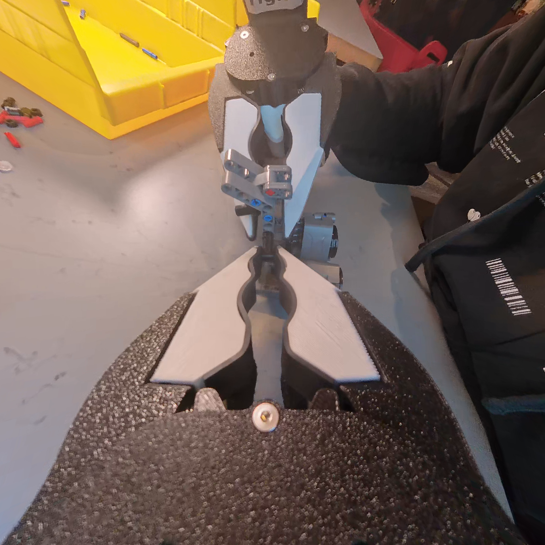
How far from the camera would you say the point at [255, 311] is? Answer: around 187mm
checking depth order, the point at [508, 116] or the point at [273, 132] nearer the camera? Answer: the point at [273, 132]
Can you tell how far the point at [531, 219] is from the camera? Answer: around 180mm
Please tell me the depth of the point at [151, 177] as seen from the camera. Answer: around 225mm
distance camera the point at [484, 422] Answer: around 199mm
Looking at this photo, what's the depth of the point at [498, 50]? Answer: around 244mm
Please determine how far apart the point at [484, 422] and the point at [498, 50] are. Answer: around 374mm
